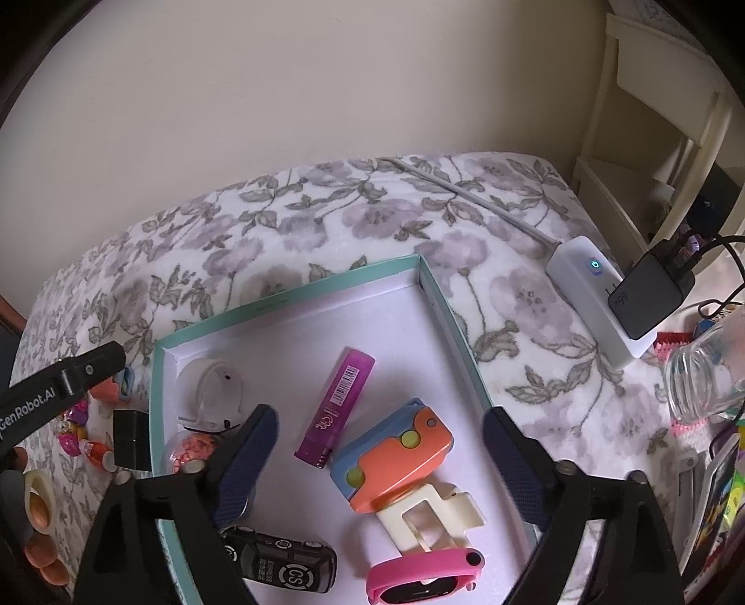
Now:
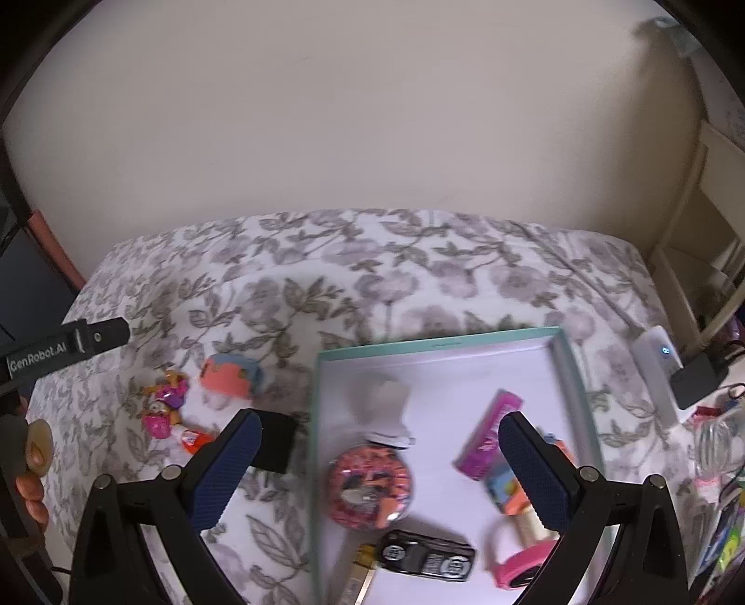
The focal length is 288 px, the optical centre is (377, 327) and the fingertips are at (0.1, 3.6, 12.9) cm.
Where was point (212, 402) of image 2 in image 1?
[103, 412]
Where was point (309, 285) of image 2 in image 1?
[169, 277]
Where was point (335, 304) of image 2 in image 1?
[186, 289]
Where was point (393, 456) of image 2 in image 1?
[215, 443]
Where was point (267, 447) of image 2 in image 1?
[123, 446]
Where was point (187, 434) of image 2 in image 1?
[87, 446]
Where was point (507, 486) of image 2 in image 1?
[351, 475]
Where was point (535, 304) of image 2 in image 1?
[400, 238]
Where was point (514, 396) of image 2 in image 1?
[361, 354]
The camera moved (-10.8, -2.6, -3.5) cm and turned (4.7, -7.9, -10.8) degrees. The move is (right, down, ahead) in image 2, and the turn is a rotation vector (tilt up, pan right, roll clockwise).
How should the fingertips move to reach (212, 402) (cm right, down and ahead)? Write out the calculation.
Match in image 1: (103, 412)
Lens distortion: too large to triangulate
Estimated depth ≈ 26.3 cm
Right of the camera ≈ -17.7 cm
Down from the camera ≈ 8.0 cm
Offset = (right, down, depth) - fingertips = (-17.7, 8.0, 26.3) - (0.1, 3.6, 12.9) = (-17.8, 4.4, 13.4) cm
Between the fingers? no
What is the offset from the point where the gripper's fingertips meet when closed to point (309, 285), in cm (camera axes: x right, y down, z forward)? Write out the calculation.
Match in image 1: (169, 277)
Lens distortion: too large to triangulate
Estimated depth ≈ 33.6 cm
Right of the camera ≈ -8.2 cm
Down from the camera ≈ -5.1 cm
Offset = (right, down, depth) - fingertips = (-8.2, -5.1, 33.6) - (0.1, 3.6, 12.9) = (-8.3, -8.7, 20.7) cm
Between the fingers? no
